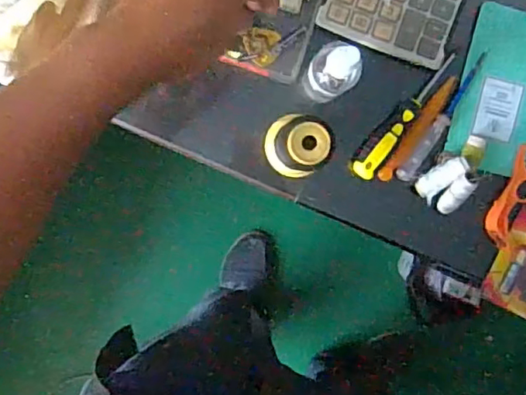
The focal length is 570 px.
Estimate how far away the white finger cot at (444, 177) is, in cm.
56.3
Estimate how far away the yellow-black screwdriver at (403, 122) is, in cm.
55.9
